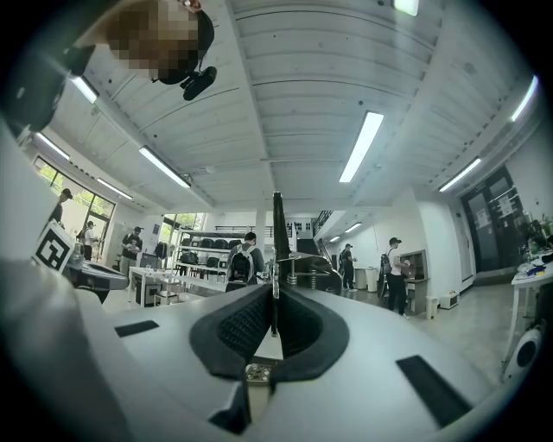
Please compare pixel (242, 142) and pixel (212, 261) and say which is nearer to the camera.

pixel (242, 142)

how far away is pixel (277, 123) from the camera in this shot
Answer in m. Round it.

1.5 m

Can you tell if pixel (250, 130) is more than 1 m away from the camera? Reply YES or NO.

YES

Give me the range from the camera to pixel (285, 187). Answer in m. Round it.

2.9 m

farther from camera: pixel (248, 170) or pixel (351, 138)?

pixel (248, 170)

